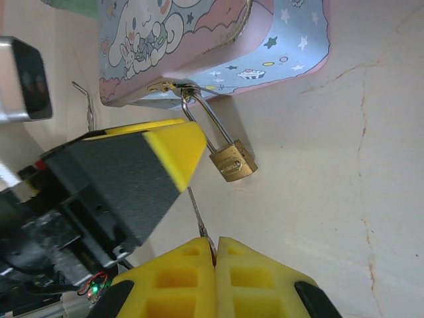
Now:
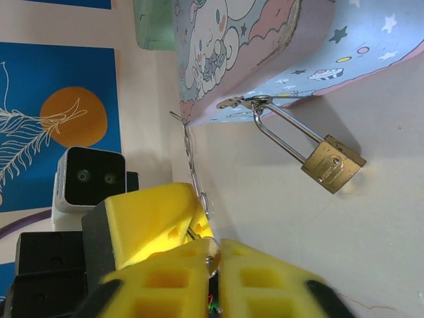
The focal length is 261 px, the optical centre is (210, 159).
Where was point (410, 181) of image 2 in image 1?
[283, 186]
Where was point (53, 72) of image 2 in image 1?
out of view
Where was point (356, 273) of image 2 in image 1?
hidden
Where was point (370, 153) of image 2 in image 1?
[260, 161]
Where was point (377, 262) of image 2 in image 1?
[254, 242]
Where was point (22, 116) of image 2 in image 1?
out of view
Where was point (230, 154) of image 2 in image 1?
hidden
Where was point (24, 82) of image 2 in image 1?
out of view
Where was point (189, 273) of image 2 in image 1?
on the gripper
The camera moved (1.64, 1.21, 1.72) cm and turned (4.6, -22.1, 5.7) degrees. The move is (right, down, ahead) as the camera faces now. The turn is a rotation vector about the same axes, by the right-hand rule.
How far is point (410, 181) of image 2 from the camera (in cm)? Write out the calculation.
Same point in image 1: (283, 186)
Lens distortion: small
Corrected for the turn = (283, 186) rotated by (-4.6, 22.1, -5.7) degrees = (418, 201)
Parallax in y = 201 - 181 = 20 px
Pixels from centre = 201 - 159 = 42 px
Depth = (focal length * move down - pixels from centre * move ahead) / parallax = (261 * 1.21 - 42 * 1.72) / 20 = (315.81 - 72.24) / 20 = 243.57 / 20 = 12.2 cm
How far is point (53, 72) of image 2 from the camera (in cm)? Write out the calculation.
Same point in image 1: out of view, so can't triangulate
Depth by eye ~ 67.1 cm
